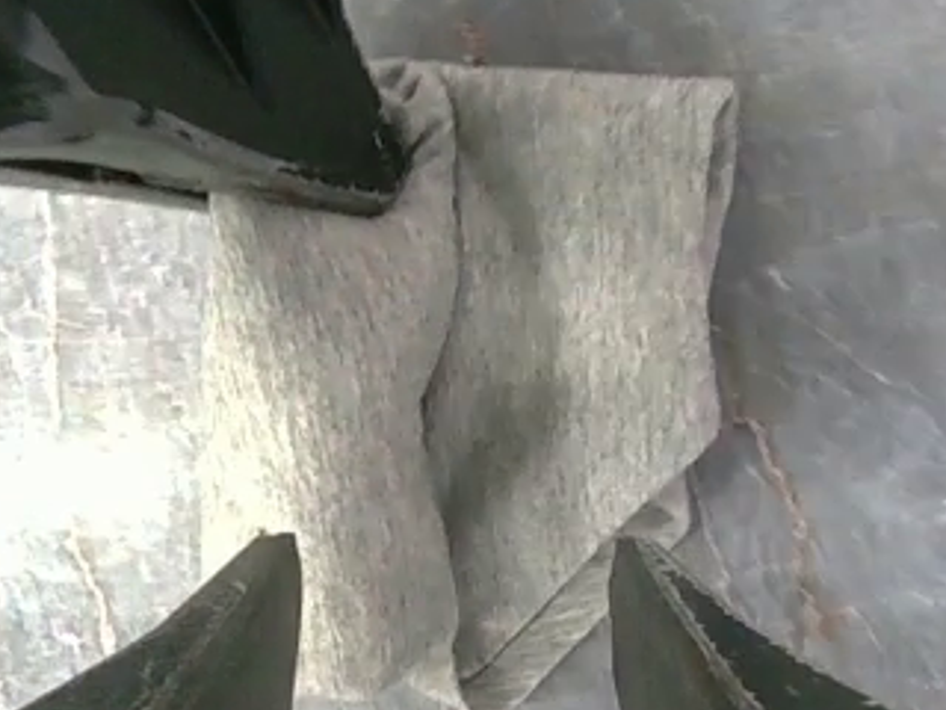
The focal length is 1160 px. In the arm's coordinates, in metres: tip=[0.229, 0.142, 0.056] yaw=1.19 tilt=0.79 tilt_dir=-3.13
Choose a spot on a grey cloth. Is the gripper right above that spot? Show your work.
Grey cloth: at (462, 383)
Where the gripper would land: (541, 505)
Error right in the picture ≈ -0.014 m
Error up in the picture ≈ 0.018 m
Picture right, in the arm's axes = (cos(yaw), sin(yaw)) = (cos(1.19), sin(1.19)) = (0.372, 0.928)
Picture up, in the arm's axes = (-sin(yaw), cos(yaw)) = (-0.928, 0.372)
Move = error right · picture right + error up · picture up = -0.014 · (0.372, 0.928) + 0.018 · (-0.928, 0.372) = (-0.022, -0.006) m
New position = tip + move = (0.229, 0.142) + (-0.022, -0.006) = (0.207, 0.136) m
Distance to move = √((-0.022)² + (-0.006)²) = 0.023 m
Lined up (within 0.02 m)? 0.023 ≥ 0.02, so no
